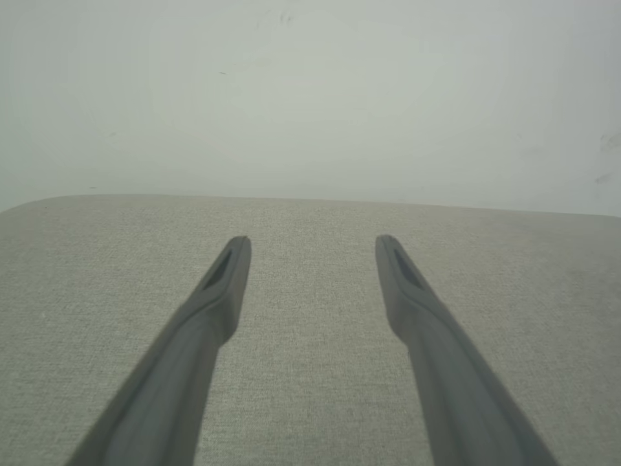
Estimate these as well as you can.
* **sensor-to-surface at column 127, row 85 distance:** 558 mm.
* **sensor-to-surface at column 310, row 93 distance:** 576 mm.
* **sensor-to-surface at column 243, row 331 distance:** 258 mm.
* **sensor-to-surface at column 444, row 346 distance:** 67 mm.
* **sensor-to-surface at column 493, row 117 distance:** 610 mm.
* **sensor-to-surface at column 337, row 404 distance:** 215 mm.
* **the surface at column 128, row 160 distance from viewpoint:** 629 mm.
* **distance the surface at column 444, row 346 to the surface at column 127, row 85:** 668 mm.
